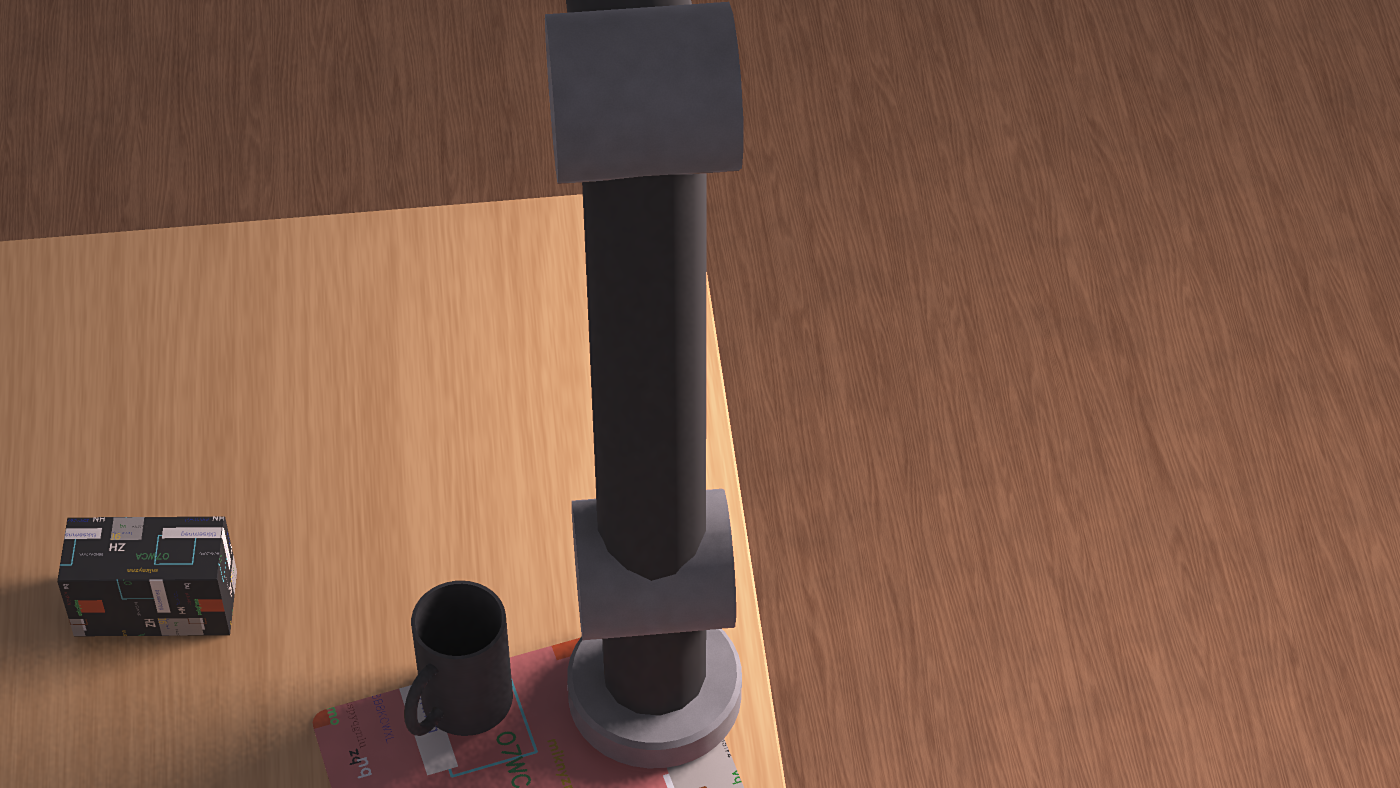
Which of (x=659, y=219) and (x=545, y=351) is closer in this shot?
(x=659, y=219)

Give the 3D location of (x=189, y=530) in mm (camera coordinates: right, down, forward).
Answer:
(-402, 108, 2222)

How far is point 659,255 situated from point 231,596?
64.8 centimetres

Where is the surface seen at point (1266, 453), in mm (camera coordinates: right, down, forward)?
(677, 71, 3369)

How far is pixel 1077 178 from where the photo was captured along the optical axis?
3.648 meters

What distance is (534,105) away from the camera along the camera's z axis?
3726mm

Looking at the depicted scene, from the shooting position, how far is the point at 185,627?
2.243 m

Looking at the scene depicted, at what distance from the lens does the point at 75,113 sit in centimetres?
371.3

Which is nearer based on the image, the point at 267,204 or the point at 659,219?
the point at 659,219

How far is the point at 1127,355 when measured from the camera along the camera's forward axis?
346.3cm

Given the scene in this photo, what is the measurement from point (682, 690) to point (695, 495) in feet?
0.757

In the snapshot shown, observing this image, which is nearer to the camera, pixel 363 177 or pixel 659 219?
pixel 659 219

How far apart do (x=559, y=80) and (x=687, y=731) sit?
2.173ft

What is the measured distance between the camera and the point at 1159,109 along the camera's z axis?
3.726 m

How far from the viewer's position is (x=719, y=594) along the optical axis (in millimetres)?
2033

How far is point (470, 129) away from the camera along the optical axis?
145.60 inches

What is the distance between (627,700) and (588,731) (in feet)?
0.136

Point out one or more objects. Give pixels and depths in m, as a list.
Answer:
- mug (464, 680): 2.132 m
